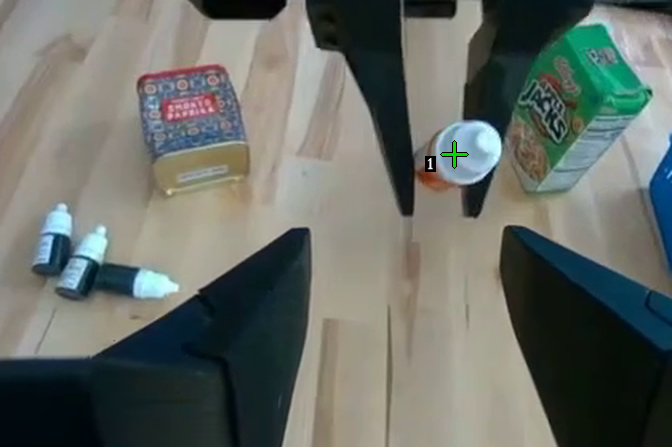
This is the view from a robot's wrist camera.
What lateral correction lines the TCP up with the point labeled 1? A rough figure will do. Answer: 13 mm right
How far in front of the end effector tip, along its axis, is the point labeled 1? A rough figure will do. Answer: 40 mm
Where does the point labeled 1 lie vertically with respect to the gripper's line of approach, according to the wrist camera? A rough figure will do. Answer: 8 mm up
